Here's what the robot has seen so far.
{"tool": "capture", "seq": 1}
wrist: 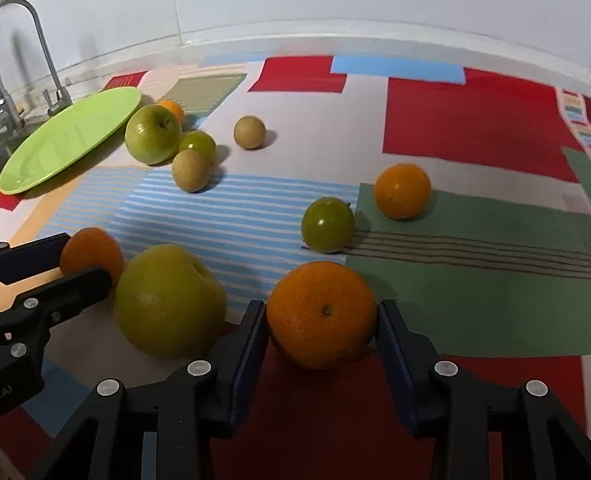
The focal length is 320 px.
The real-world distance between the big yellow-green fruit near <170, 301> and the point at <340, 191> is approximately 0.130 m.
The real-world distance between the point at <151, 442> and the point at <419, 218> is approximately 0.185 m.
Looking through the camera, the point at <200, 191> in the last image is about 0.216 m away.
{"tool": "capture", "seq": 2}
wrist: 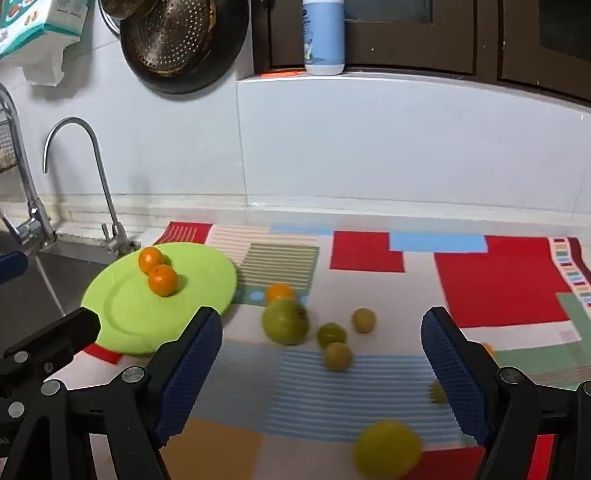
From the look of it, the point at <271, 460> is 0.212 m from the camera.
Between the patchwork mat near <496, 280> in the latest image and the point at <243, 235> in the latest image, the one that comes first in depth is the patchwork mat near <496, 280> in the latest image.
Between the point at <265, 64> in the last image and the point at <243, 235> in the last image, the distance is 0.286 m.
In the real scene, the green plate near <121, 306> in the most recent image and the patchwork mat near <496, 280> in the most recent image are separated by 0.509 m, point to point.
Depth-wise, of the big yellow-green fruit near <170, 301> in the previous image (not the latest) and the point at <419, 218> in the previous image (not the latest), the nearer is the big yellow-green fruit near <170, 301> in the previous image (not the latest).
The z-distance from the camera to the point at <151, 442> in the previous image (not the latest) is 0.109 m.
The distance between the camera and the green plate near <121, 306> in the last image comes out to 0.371 m.
